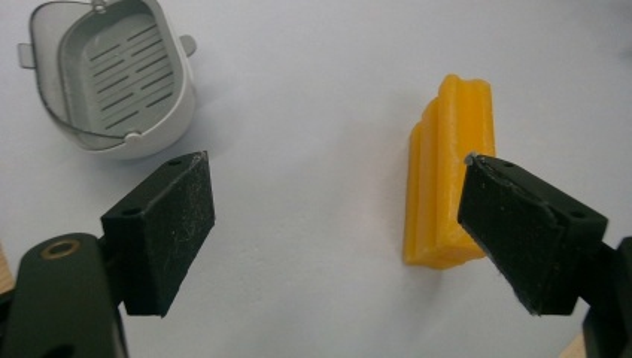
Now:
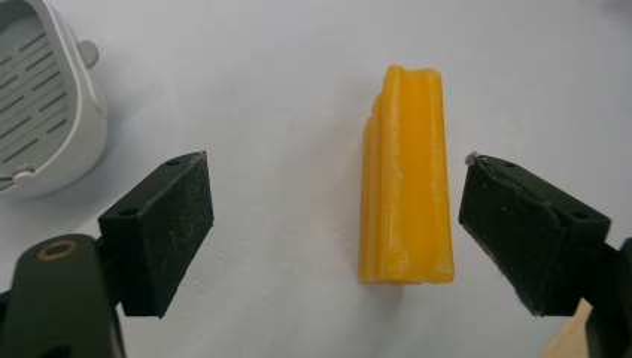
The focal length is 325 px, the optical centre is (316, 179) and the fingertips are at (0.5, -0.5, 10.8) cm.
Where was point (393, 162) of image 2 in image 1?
[451, 150]
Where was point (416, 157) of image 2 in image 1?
[471, 147]
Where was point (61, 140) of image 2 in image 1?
[167, 110]
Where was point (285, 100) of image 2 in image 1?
[341, 103]
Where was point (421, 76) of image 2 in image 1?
[473, 85]
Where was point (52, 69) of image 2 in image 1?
[156, 55]
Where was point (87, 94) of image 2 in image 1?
[188, 76]
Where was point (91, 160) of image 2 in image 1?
[178, 133]
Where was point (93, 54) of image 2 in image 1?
[191, 46]
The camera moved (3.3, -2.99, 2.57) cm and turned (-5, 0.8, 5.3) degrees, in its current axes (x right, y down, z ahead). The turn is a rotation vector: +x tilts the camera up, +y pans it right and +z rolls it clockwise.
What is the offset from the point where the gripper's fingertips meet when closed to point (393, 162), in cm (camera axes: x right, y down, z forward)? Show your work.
In image 1: (451, 150)
Lens distortion: small
Without the rotation = (451, 150) rotated by (5, -0.8, -5.3) degrees = (443, 109)
Parallax in y = 109 - 162 = -53 px
Pixels from centre = 109 - 179 = -70 px
Depth = (focal length * move down - pixels from centre * move ahead) / parallax = (325 * (-2.99) - (-70) * 2.57) / (-53) = (-971.75 - (-179.9)) / (-53) = -791.85 / (-53) = 14.9 cm
Right of the camera = (x - centre x) * depth / focal length = (393 - 316) * 14.9 / 325 = 3.5 cm
Down from the camera = (y - centre y) * depth / focal length = (162 - 179) * 14.9 / 325 = -0.8 cm
Offset = (right, down, depth) - fingertips = (3.5, -0.8, 14.9) - (0.5, -0.5, 10.8) = (3.0, -0.3, 4.1) cm
Would the fingertips close on that exact spot? no
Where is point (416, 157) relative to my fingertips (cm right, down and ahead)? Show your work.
In image 1: (471, 147)
Lens distortion: small
Without the rotation = (471, 147) rotated by (5, -0.8, -5.3) degrees = (463, 104)
Parallax in y = 104 - 157 = -53 px
Pixels from centre = 104 - 179 = -75 px
Depth = (focal length * move down - pixels from centre * move ahead) / parallax = (325 * (-2.99) - (-75) * 2.57) / (-53) = (-971.75 - (-192.75)) / (-53) = -779 / (-53) = 14.7 cm
Right of the camera = (x - centre x) * depth / focal length = (416 - 316) * 14.7 / 325 = 4.5 cm
Down from the camera = (y - centre y) * depth / focal length = (157 - 179) * 14.7 / 325 = -1.0 cm
Offset = (right, down, depth) - fingertips = (4.5, -1.0, 14.7) - (0.5, -0.5, 10.8) = (4.0, -0.5, 3.9) cm
Would the fingertips close on that exact spot? no
